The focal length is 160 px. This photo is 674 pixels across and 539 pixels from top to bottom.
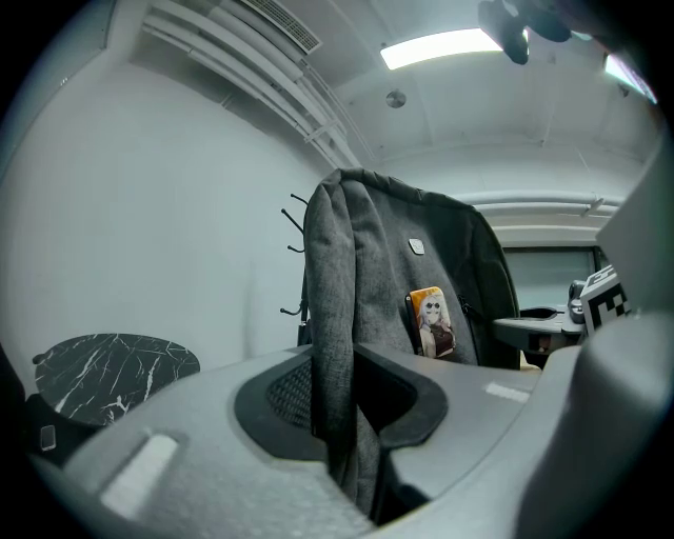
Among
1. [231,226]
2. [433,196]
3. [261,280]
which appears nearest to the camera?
[433,196]

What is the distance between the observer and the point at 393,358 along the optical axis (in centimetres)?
7.7

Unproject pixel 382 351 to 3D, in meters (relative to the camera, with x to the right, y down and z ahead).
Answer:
(0.028, 0.051, 0.088)

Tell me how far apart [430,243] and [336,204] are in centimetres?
13.1

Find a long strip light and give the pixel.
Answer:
(436, 47)

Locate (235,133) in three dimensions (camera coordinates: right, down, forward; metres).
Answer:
(-0.891, -1.179, 0.998)

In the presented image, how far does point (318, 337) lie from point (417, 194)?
21.4cm

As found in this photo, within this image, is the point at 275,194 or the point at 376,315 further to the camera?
the point at 275,194

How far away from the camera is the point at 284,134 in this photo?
1428mm

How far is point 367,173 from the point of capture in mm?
169

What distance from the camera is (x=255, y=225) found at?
1.26 m

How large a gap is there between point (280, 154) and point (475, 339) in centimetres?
197.4

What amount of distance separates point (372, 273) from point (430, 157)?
2.54 meters

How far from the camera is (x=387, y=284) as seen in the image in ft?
0.42

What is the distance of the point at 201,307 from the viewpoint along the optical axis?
0.89 m

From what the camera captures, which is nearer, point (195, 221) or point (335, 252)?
point (335, 252)

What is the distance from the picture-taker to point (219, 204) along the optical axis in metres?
1.00

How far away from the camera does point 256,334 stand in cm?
122.4
